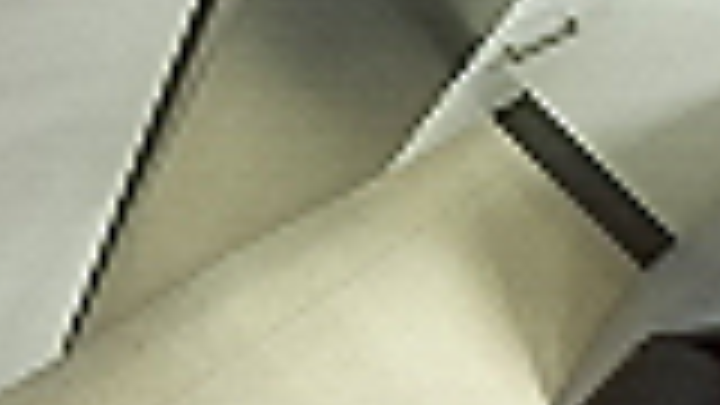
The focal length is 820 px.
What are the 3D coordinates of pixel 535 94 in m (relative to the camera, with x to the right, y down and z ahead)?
(0.380, -0.235, 1.732)

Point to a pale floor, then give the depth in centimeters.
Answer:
(328, 346), 126.1 centimeters

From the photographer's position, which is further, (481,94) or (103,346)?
(481,94)

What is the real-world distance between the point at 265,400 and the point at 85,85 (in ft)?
2.217

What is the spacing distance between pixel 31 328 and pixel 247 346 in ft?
1.243

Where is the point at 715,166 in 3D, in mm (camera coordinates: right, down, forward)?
(695, -70, 1540)

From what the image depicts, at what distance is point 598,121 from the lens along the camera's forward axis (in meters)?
1.662

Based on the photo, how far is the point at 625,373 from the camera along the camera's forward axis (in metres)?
0.436

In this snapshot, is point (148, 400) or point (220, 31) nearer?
point (220, 31)

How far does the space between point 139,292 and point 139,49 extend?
469mm

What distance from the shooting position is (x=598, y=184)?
1.693 metres

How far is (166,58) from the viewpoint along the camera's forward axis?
2.056 ft

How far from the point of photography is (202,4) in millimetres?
606

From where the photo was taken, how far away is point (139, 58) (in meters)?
0.604

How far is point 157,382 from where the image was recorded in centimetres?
111.3

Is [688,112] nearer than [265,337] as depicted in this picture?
No

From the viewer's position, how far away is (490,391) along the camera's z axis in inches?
52.91

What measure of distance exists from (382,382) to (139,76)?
2.506 feet
